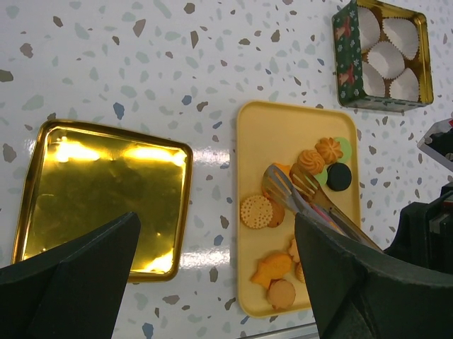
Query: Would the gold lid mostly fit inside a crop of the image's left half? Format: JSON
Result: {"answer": "yes"}
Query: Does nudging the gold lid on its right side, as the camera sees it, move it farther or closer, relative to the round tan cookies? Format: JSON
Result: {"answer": "farther"}
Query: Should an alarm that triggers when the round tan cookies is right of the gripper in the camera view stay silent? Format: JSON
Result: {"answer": "no"}
